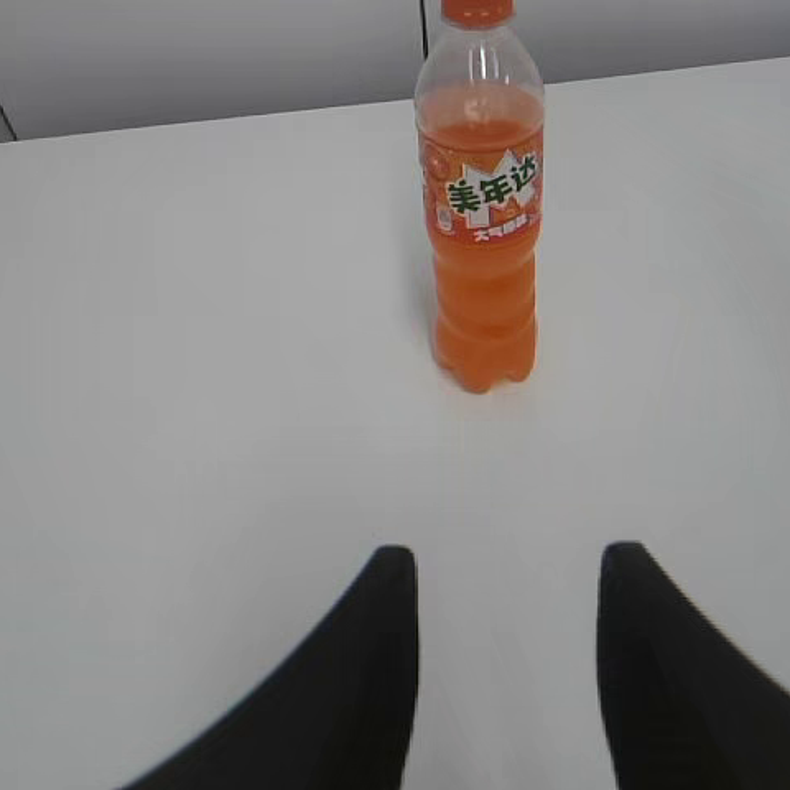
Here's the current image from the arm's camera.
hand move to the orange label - 0.9 centimetres left / 1.7 centimetres up / 28.0 centimetres forward.
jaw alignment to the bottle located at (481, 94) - 0.8 centimetres left / 6.0 centimetres up.
